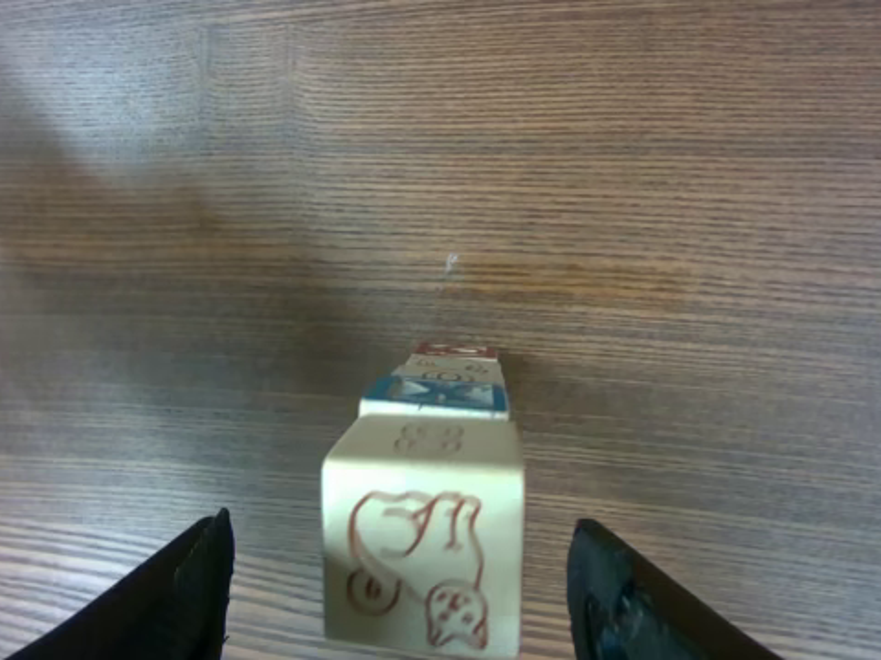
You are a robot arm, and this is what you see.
Tell me the gap between the fingertips and the pale wooden cube @ <424, 473>.
roughly 0.6 in

